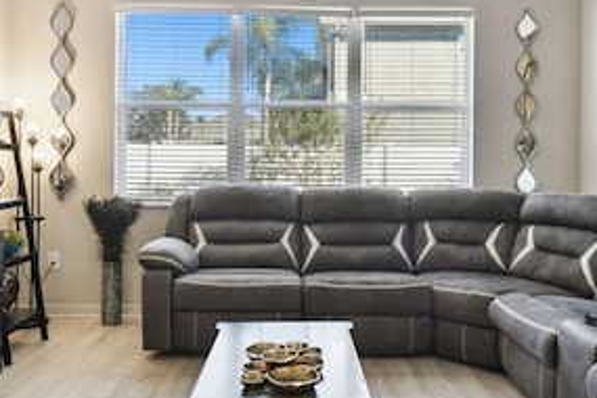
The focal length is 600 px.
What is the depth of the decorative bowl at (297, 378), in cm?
196.8
